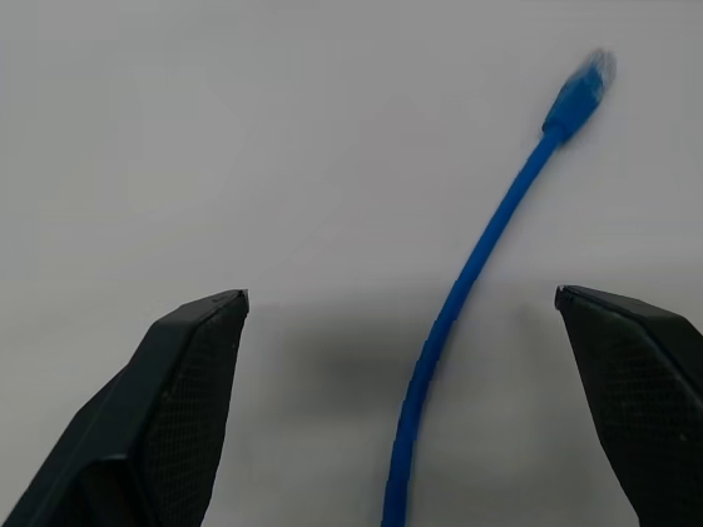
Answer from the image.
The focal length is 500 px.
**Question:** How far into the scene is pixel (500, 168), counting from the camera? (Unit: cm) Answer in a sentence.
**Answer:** The distance from the camera to pixel (500, 168) is 14.4 cm.

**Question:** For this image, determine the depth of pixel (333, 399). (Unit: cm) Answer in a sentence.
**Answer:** Seen from the camera, pixel (333, 399) lies at a depth of 11.0 cm.

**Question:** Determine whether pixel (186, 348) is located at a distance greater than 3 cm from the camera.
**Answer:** yes

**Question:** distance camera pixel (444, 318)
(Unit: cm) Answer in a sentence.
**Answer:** Pixel (444, 318) is at a depth of 11.9 cm.

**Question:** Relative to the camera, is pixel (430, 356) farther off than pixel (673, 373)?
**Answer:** yes

